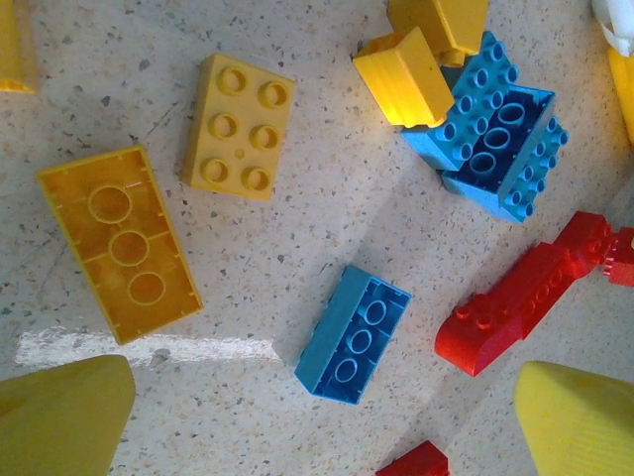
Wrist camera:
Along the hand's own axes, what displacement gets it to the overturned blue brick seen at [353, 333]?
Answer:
right: 1.5 centimeters, down: 5.5 centimeters, forward: 7.9 centimeters
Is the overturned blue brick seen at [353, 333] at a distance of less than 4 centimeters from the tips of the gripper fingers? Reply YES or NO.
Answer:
NO
